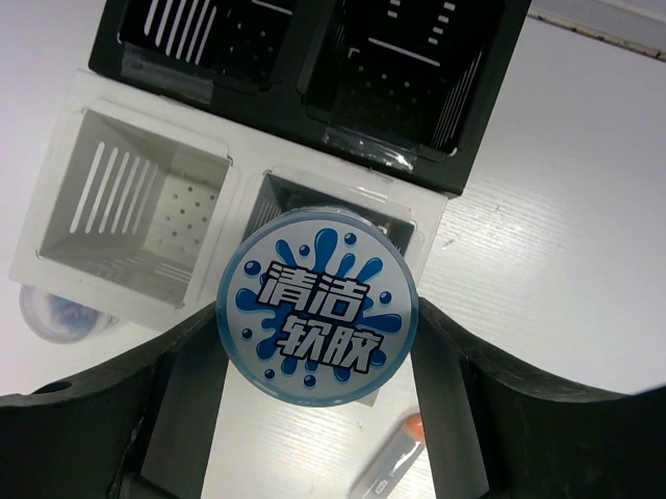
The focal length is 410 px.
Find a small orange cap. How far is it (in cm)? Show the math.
Position in the image: (412, 423)
Edge pixels: (410, 416), (419, 440)
Apparent size = sqrt((419 - 410)**2 + (440 - 416)**2) = 26 px
Actual size ~ 1.9 cm
Depth = focal length * actual size / apparent size = 410 * 1.9 / 26 = 30.0 cm
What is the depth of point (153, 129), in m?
0.192
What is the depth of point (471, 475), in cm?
7.9
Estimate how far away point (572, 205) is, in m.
0.323
